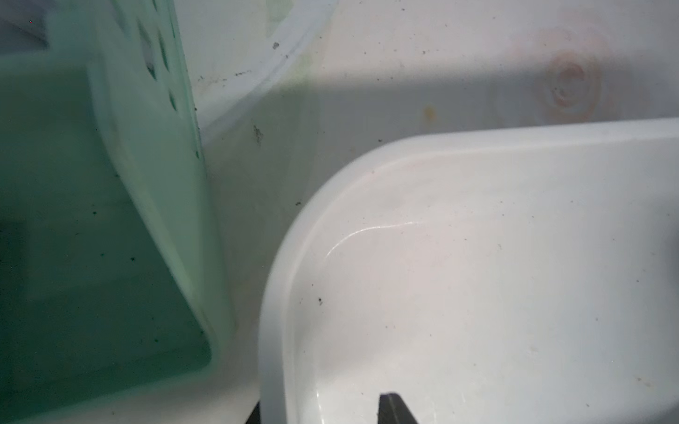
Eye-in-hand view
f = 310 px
Q: Depth estimate for point 109,371, please. Reply in plain English.
A: Around 12 cm.
Q: If I drew a straight line from point 578,384 to point 485,203, how long would it be? Reply in plain English.
A: Somewhere around 9 cm.
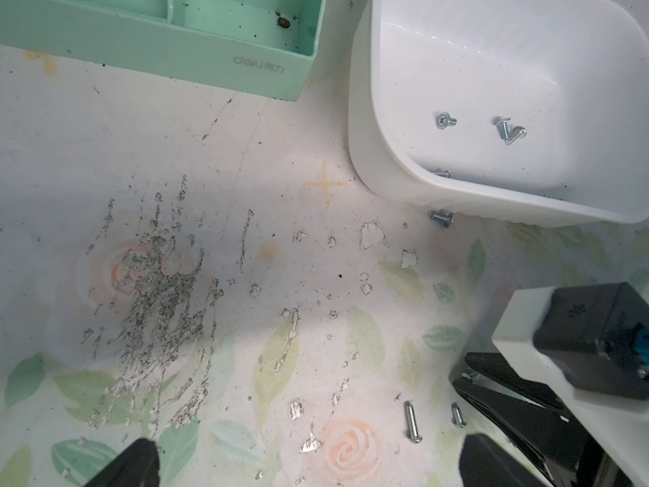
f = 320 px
Q: Depth estimate for point 458,252, please. Reply in plain English.
A: Around 27 cm.
Q: If I drew a straight line from point 309,47 to point 342,391, how long would it be? Reply in plain English.
A: Somewhere around 21 cm.
